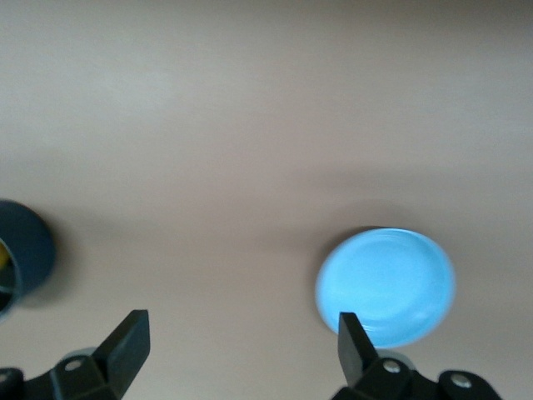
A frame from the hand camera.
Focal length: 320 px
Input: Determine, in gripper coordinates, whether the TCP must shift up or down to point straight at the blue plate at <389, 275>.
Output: down
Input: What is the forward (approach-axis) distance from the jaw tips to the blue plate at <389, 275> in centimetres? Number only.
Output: 32.1
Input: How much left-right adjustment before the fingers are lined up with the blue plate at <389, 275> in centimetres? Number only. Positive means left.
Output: -20.0
